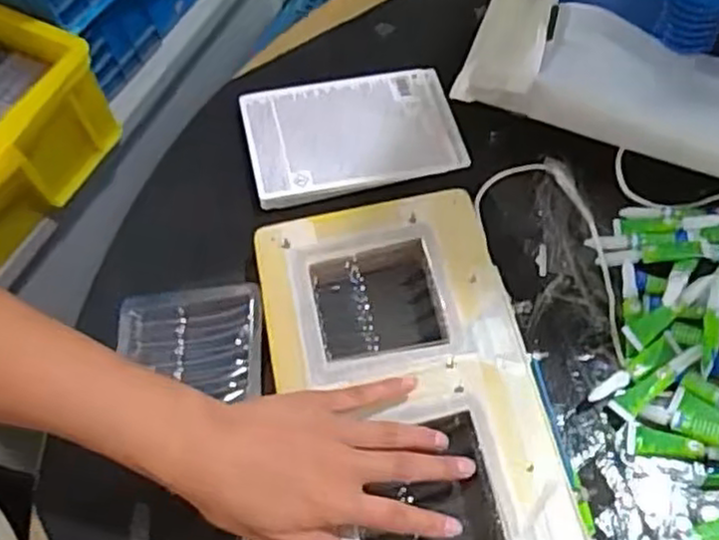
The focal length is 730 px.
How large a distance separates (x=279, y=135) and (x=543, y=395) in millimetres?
307

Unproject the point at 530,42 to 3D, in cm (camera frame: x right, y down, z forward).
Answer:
(13.6, -18.1, 56.5)

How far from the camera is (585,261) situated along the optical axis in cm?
56.6

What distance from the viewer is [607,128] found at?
564 mm

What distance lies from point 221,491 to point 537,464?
193 mm

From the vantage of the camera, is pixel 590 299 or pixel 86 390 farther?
pixel 590 299

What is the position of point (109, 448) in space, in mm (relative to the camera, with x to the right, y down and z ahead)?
(-134, 96, 407)

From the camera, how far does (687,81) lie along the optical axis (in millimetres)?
540

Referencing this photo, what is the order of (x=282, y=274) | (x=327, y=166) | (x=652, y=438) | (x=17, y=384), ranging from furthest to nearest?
1. (x=327, y=166)
2. (x=282, y=274)
3. (x=652, y=438)
4. (x=17, y=384)

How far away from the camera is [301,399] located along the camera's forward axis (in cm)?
45.0

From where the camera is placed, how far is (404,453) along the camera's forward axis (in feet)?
1.479

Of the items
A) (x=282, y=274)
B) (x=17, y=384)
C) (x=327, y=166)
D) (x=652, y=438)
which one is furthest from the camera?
(x=327, y=166)

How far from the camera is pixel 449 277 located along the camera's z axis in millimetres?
521

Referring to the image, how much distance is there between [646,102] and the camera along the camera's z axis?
54.6 cm

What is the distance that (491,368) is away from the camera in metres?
0.489

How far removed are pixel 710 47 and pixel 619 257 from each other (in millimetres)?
176

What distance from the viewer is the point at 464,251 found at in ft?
1.738

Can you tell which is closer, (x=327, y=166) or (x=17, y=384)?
(x=17, y=384)

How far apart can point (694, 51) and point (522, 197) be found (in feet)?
0.573

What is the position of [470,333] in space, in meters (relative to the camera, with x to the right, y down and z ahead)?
(0.078, 0.043, 0.503)

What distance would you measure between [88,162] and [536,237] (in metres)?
0.542

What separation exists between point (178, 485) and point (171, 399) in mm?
47
